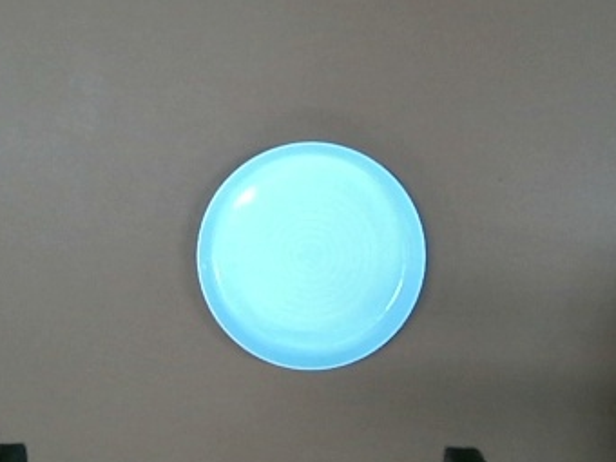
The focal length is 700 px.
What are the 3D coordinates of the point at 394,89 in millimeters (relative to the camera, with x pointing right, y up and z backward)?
(72, 119, -591)

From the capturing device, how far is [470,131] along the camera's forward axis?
594 millimetres

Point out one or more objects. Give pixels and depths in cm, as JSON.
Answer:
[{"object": "pale blue plate", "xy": [310, 256], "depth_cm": 58.6}]

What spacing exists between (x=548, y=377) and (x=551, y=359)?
16 mm

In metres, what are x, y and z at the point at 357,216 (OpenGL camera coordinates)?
(0.041, 0.012, -0.585)

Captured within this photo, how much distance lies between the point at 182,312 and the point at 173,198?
96mm

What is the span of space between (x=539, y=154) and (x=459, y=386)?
206 millimetres

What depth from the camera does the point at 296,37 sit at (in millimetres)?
588

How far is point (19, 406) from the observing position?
586 millimetres

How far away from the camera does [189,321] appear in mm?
589

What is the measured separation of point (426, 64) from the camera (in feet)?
1.941

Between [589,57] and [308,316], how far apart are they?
320 millimetres

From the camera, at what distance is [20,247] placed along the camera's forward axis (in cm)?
58.4

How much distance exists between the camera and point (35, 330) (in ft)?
1.920

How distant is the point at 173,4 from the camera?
584mm
